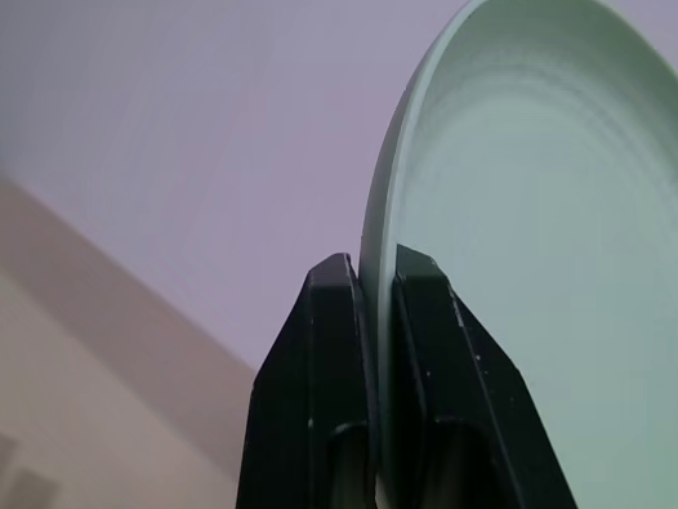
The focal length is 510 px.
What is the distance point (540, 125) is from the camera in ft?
0.514

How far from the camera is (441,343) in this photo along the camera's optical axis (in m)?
0.069

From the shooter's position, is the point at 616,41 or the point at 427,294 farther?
the point at 616,41

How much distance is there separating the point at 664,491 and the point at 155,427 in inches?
17.89

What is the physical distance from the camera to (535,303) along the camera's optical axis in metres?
0.141

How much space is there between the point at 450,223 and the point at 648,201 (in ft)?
0.329

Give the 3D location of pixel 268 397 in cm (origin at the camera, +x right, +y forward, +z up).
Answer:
(-0.9, 6.4, -1.8)

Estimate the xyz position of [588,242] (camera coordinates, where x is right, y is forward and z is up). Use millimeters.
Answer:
(78, 162, 4)

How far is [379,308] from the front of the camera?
3.00 inches

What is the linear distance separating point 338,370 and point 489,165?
9.4 cm

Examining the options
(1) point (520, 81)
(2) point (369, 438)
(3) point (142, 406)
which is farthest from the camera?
(3) point (142, 406)

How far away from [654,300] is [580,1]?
0.101m

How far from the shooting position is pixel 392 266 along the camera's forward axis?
3.08 inches

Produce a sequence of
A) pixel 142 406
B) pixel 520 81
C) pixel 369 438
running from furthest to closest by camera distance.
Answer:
pixel 142 406
pixel 520 81
pixel 369 438

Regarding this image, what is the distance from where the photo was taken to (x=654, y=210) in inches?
7.27

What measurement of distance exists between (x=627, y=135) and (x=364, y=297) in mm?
147

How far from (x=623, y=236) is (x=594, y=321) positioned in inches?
1.47

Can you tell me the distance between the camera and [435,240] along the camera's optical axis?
125mm

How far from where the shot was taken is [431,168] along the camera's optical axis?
0.417 ft

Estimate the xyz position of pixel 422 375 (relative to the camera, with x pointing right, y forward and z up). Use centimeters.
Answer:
(1.1, 6.6, -1.5)

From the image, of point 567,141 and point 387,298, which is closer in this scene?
point 387,298

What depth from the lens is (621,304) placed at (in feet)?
0.544

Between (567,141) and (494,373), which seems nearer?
(494,373)
